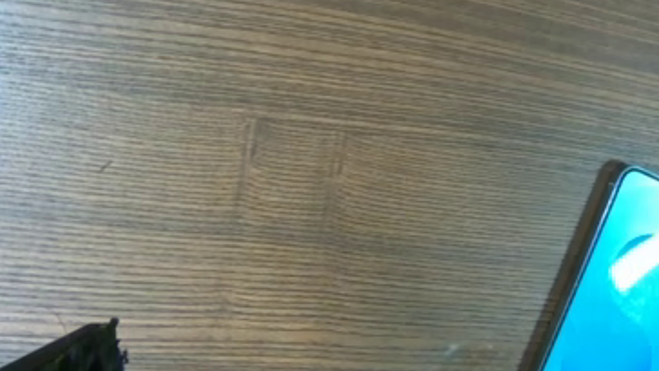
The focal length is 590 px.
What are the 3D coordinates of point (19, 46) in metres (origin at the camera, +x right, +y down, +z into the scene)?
(-0.112, -0.051, 0.227)

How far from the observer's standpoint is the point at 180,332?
0.825 feet

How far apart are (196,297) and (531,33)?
0.603 feet

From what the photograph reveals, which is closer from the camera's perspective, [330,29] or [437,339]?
[330,29]

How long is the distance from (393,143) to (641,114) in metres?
0.13

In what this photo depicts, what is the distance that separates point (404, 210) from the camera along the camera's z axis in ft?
0.84

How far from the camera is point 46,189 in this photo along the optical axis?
0.774 ft

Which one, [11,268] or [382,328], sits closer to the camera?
[11,268]

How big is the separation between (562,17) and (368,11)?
0.298ft

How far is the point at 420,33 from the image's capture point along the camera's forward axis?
9.72 inches

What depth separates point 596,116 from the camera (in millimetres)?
264

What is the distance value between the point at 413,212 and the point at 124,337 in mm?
128

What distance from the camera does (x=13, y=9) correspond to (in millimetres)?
225

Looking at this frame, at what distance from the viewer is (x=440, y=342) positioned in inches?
10.60

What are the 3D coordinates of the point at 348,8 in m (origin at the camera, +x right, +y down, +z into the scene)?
(0.008, -0.074, 0.241)

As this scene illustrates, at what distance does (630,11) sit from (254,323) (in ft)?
0.73

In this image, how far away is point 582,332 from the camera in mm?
272

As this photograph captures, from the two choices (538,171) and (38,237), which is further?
(538,171)

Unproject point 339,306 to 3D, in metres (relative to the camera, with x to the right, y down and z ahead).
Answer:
(0.005, 0.052, 0.260)

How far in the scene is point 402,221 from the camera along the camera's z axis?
0.26 m

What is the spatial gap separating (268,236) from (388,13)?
0.347 feet
